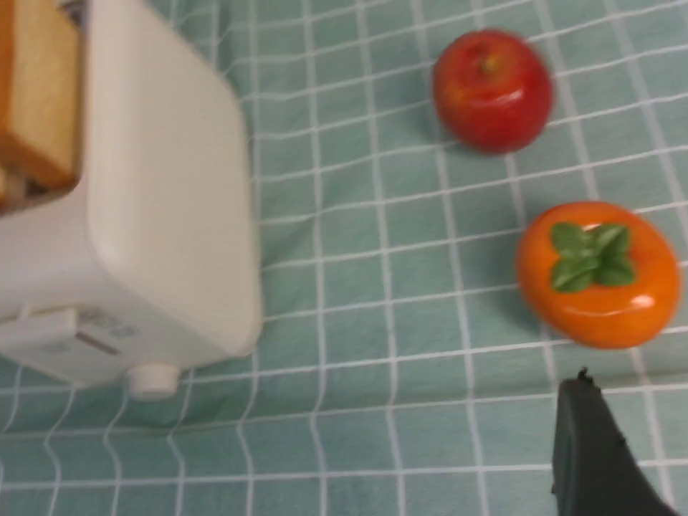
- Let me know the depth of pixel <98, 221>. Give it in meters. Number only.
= 0.321
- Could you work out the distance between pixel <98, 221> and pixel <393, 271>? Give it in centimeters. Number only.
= 19.4
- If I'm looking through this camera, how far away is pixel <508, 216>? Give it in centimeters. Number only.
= 42.9
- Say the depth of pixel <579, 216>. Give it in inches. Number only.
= 13.8
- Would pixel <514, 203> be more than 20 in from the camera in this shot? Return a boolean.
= false
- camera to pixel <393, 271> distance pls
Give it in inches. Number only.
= 17.4
